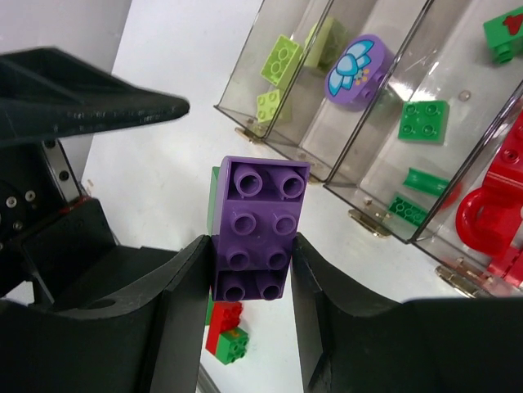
How far away from the viewer does the purple brick at (260, 191) sit? In centimeters, please.
13
How wide does the hand have to open to take the green brick at (423, 118)? In centimeters, please.
3
For this image, determine the depth of the green brick at (423, 118). In centimeters, please.
26
